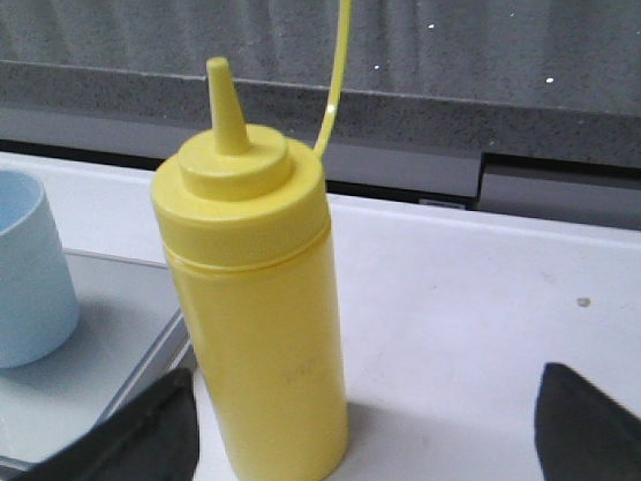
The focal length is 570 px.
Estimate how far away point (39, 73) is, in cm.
49.8
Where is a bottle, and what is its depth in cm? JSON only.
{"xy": [239, 197], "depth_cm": 18.6}
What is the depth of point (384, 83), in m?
0.436
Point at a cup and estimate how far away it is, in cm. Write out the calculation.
Pixel: (39, 307)
Endpoints: (39, 180), (39, 358)
Size in pixels = 358 - 180 = 178 px
True size: about 9.2 cm
Depth = focal length * true size / size in pixels = 570 * 9.2 / 178 = 29.5 cm
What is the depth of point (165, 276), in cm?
35.9
